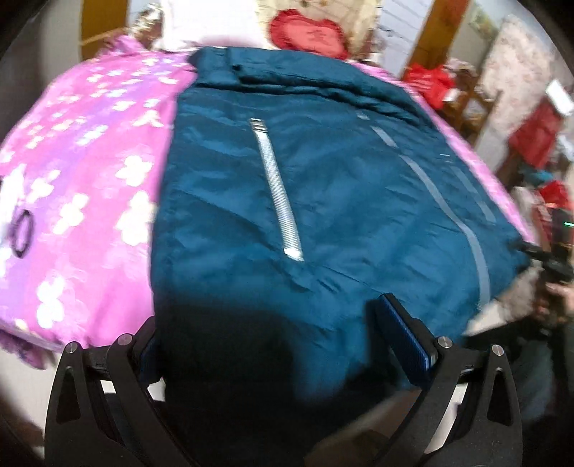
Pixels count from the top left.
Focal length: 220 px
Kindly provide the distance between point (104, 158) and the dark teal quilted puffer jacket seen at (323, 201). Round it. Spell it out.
twenty-one centimetres

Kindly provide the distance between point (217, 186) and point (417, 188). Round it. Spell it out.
eighteen centimetres

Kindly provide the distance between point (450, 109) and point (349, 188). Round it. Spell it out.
one hundred fifty-two centimetres

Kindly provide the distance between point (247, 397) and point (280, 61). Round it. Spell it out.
forty-two centimetres

